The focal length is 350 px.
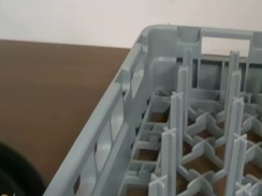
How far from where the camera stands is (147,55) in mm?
422

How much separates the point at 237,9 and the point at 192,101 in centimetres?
21.8

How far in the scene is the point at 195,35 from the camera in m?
0.435

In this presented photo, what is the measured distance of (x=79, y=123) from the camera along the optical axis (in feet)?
1.454

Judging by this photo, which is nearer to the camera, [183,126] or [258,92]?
[183,126]

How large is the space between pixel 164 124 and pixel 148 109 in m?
0.034

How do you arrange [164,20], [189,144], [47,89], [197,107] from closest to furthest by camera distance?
1. [189,144]
2. [197,107]
3. [47,89]
4. [164,20]

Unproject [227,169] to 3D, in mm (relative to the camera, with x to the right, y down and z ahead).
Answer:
(94, 70, 329)

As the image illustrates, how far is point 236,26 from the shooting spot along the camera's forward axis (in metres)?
0.574

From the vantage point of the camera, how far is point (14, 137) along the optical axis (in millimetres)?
427

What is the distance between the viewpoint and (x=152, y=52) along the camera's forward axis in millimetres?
443

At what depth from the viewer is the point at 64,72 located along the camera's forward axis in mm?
567

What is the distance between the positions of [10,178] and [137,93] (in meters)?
0.148

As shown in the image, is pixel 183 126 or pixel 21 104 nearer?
pixel 183 126

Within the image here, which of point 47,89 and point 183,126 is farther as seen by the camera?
point 47,89

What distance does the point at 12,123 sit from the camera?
45.2cm

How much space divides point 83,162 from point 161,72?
0.816 feet

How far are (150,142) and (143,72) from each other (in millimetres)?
79

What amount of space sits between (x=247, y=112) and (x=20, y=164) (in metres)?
0.265

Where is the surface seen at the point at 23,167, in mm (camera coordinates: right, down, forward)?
(-100, 67, 357)

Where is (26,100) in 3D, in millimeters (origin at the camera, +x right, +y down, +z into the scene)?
(-136, 3, 499)

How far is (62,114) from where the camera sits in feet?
1.526

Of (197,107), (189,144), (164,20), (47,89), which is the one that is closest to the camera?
(189,144)
